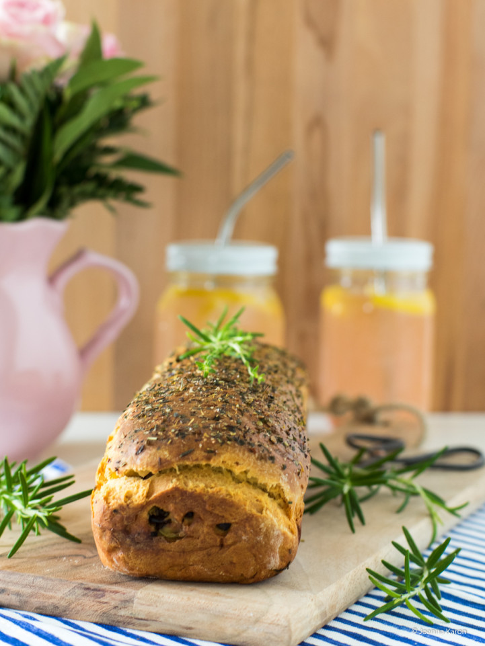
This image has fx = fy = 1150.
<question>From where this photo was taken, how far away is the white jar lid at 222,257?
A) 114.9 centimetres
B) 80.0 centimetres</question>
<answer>B</answer>
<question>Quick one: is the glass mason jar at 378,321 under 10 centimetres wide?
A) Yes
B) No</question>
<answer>A</answer>
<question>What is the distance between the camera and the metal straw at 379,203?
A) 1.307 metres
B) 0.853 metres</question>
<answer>B</answer>
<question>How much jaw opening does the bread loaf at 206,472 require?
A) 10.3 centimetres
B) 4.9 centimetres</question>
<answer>A</answer>
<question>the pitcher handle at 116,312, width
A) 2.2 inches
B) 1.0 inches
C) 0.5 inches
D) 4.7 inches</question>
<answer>A</answer>
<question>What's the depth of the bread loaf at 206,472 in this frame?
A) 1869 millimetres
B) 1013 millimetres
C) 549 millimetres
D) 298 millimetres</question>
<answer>C</answer>
